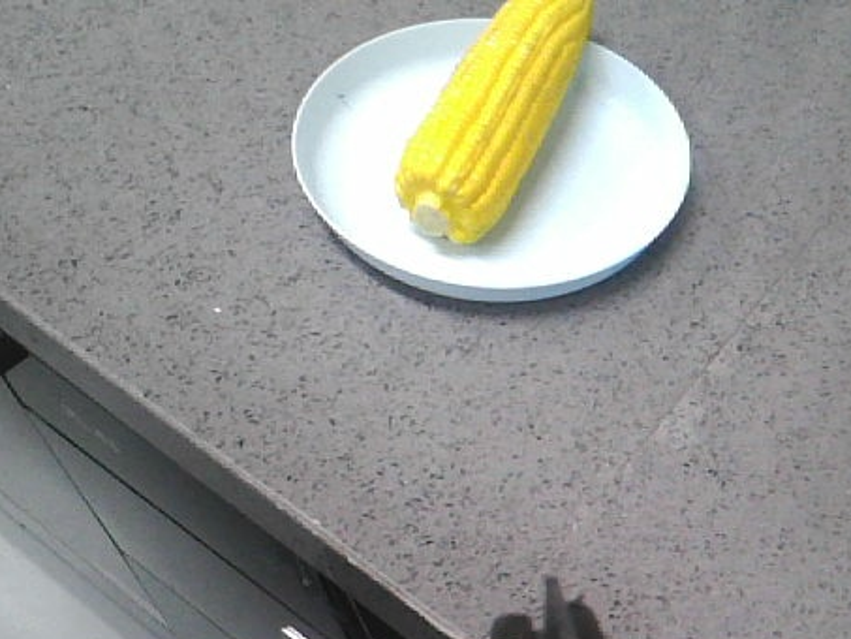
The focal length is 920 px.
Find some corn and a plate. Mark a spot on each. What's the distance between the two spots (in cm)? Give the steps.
Corn: pixel (468, 158), depth ≈ 38.3 cm
Plate: pixel (605, 183), depth ≈ 44.5 cm
Offset across the image ≈ 6.2 cm
Depth offset = 44.5 − 38.3 = 6.2 cm
Straight-line distance = √(offset across the image² + depth offset²) = √(6.2² + 6.2²) = 8.8 cm
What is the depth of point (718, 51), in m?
0.516
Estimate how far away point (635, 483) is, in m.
0.357
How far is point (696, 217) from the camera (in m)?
0.442
